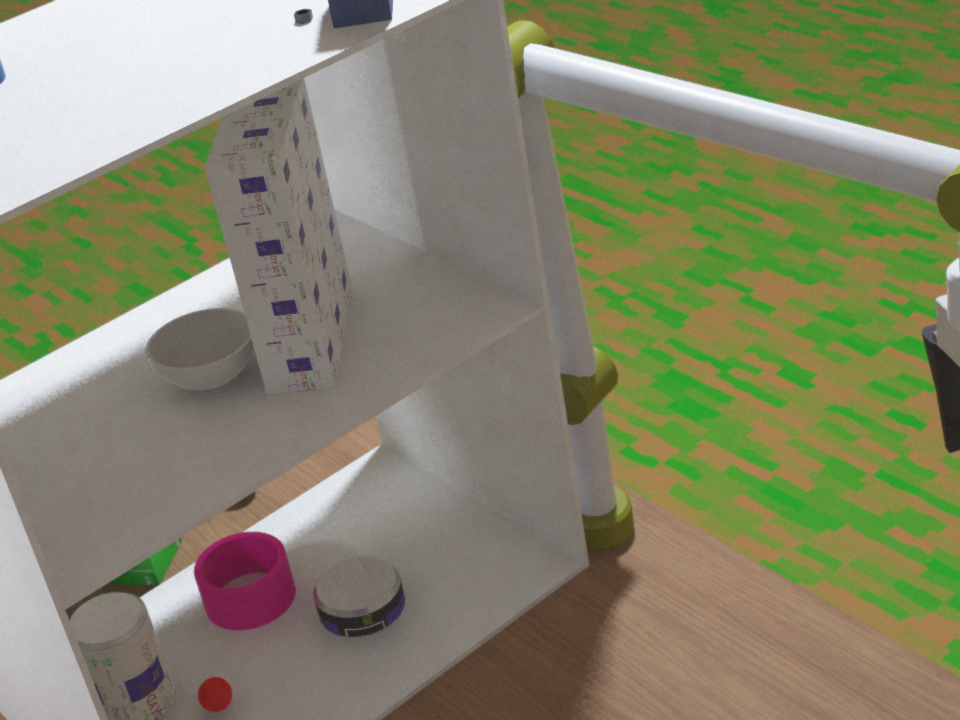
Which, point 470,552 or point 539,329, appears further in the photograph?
point 470,552

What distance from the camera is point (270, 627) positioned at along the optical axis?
1.612m

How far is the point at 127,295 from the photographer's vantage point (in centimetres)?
395.8

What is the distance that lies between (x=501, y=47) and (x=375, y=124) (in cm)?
23.4

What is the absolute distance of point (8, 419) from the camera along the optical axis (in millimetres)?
1432

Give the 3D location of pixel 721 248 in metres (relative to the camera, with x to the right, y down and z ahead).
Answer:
(0.541, -0.250, 3.723)

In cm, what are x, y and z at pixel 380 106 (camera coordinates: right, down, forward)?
(-9.0, -22.9, 150.2)

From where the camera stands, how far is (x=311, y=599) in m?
1.637

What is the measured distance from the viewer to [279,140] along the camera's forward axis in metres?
1.299

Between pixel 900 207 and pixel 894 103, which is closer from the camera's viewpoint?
pixel 900 207

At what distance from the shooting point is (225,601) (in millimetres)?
1596

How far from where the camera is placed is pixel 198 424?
4.531ft

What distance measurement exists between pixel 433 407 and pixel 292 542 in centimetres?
20.2

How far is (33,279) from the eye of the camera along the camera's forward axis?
13.438ft

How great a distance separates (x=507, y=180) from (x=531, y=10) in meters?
3.742

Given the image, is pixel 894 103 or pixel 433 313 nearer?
pixel 433 313

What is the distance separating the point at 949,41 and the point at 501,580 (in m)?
3.236
